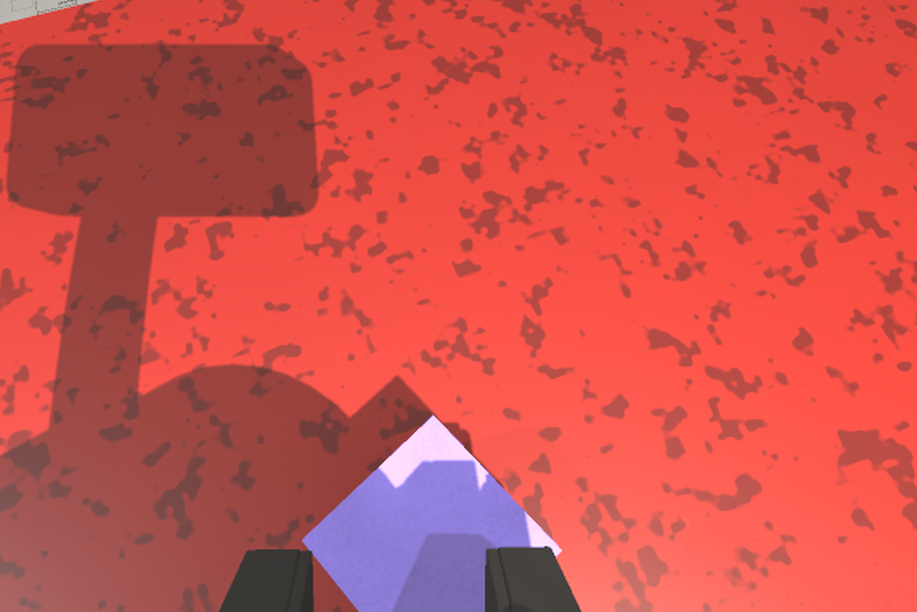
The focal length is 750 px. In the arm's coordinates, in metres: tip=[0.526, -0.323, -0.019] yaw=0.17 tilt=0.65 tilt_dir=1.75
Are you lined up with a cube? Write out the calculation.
Cube: pixel (421, 529)
Going straight down, the gripper lands at: (400, 604)
Gap right in the picture ≈ 0.006 m
Gap up in the picture ≈ 0.015 m
Picture right, in the arm's axes = (cos(yaw), sin(yaw)) = (cos(0.17), sin(0.17)) = (0.986, 0.169)
Picture up, in the arm's axes = (-sin(yaw), cos(yaw)) = (-0.169, 0.986)
Move = gap right * picture right + gap up * picture up = 0.006 * (0.986, 0.169) + 0.015 * (-0.169, 0.986) = (0.003, 0.016) m
Target = tip + move = (0.526, -0.323) + (0.003, 0.016) = (0.529, -0.307) m
Distance to move = sqrt(0.003^2 + 0.016^2) = 0.016 m
Lined up (within 0.02 m)? 0.016 < 0.02, so yes
